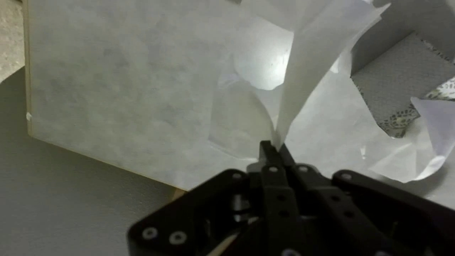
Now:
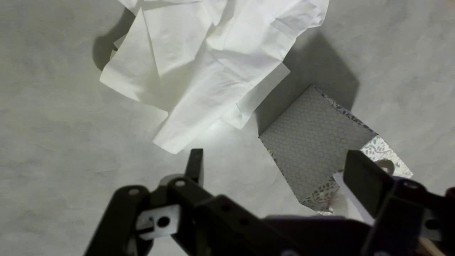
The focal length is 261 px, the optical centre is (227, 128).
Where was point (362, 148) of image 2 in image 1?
[446, 82]
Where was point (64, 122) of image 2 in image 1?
[207, 42]
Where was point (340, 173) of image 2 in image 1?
[419, 99]
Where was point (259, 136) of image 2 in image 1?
[351, 76]
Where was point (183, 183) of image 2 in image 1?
on the gripper
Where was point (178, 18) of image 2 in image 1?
out of view
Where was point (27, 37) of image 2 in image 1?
out of view
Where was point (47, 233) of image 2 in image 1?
[177, 126]
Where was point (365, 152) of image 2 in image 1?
[448, 86]
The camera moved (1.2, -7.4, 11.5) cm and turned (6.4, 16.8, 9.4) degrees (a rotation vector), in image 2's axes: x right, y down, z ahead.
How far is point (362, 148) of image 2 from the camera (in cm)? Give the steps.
In image 1: (446, 82)
Lens distortion: small
Without the rotation = (446, 82) rotated by (-6.4, -16.8, -9.4) degrees = (331, 93)
Disparity in y = 93 − 148 = -55 px
Pixels from centre = 93 − 128 = -35 px
Depth = (focal length × move down − pixels from centre × move ahead) ÷ disparity = (261 × (-7.4) − (-35) × 11.5) ÷ (-55) = (-1931.4 − (-402.5)) ÷ (-55) = -1528.9 ÷ (-55) = 27.8 cm
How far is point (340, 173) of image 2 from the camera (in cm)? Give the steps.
In image 1: (419, 99)
Lens distortion: small
Without the rotation = (419, 99) rotated by (-6.4, -16.8, -9.4) degrees = (315, 110)
Disparity in y = 110 − 173 = -63 px
Pixels from centre = 110 − 128 = -18 px
Depth = (focal length × move down − pixels from centre × move ahead) ÷ disparity = (261 × (-7.4) − (-18) × 11.5) ÷ (-63) = (-1931.4 − (-207)) ÷ (-63) = -1724.4 ÷ (-63) = 27.4 cm
